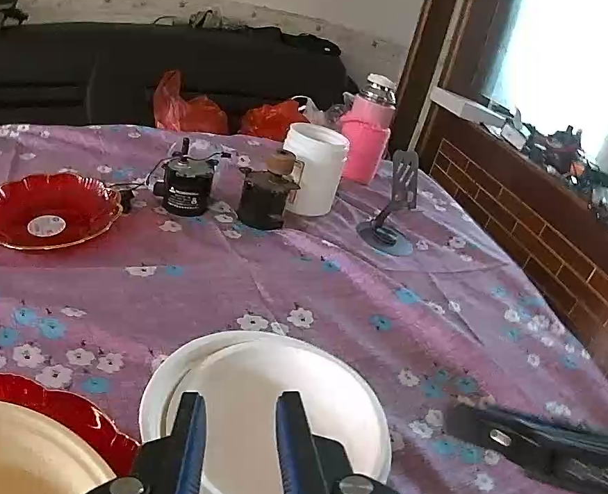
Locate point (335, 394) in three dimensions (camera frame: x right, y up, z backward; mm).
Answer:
(22, -95, -267)

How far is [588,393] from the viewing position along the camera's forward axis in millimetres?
428

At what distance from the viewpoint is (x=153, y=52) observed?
133.9 centimetres

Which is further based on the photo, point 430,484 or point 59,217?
point 59,217

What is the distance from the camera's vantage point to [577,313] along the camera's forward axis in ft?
3.24

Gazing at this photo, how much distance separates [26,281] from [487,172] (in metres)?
1.33

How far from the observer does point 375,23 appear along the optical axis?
179.8 centimetres

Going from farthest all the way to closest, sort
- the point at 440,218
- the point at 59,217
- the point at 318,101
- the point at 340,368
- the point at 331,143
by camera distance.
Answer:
the point at 318,101, the point at 440,218, the point at 331,143, the point at 59,217, the point at 340,368

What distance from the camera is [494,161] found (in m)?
1.28

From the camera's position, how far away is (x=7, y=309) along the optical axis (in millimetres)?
293

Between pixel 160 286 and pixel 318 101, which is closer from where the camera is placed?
pixel 160 286

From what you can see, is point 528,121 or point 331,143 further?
point 528,121

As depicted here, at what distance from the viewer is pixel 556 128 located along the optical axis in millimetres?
1271

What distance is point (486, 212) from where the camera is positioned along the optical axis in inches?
50.82

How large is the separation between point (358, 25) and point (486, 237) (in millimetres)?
1484

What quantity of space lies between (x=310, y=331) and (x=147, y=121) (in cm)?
123.6

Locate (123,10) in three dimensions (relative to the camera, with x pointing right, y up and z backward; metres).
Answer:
(-0.659, 0.950, -1.381)

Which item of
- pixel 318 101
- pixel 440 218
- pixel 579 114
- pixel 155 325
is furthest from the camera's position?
pixel 318 101

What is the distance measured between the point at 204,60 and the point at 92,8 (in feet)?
1.69

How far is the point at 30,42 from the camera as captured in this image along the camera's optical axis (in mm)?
1139

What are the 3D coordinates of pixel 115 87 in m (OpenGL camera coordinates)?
(-0.623, 0.568, -1.297)

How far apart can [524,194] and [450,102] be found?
45.7 centimetres
